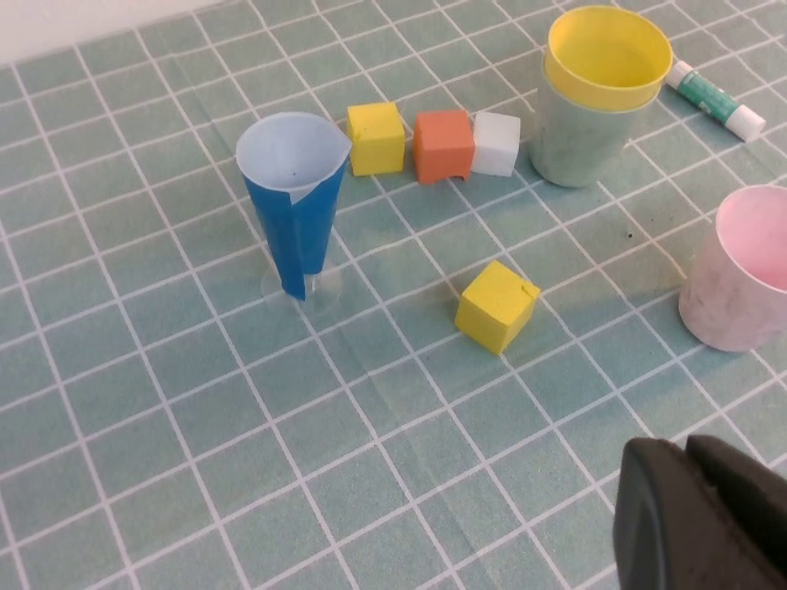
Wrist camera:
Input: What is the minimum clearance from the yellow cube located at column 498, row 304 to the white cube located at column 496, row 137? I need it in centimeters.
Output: 10
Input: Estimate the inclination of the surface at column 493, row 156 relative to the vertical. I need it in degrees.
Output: 2
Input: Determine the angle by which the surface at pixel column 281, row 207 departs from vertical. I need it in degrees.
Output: 10
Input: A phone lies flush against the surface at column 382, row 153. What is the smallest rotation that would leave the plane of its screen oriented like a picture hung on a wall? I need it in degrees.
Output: 2
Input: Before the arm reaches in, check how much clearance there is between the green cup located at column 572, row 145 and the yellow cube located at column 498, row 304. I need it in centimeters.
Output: 10
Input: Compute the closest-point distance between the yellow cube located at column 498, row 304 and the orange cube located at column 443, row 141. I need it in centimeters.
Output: 10
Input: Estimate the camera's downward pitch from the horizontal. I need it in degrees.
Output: 57
